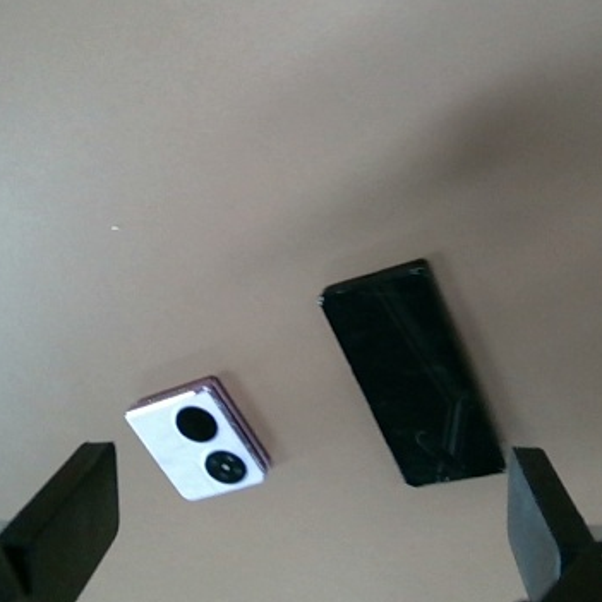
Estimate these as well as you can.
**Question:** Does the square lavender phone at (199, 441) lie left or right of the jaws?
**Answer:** left

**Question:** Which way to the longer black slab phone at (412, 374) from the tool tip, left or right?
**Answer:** right

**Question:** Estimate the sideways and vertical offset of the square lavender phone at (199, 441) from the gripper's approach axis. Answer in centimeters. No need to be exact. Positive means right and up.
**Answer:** [-10, -13]

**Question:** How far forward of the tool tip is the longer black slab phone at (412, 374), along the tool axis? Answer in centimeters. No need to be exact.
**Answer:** 24

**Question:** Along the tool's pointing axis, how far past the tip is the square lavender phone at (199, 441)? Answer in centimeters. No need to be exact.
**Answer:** 29

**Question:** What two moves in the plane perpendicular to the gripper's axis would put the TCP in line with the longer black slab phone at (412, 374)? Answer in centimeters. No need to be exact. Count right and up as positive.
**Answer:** [4, -6]

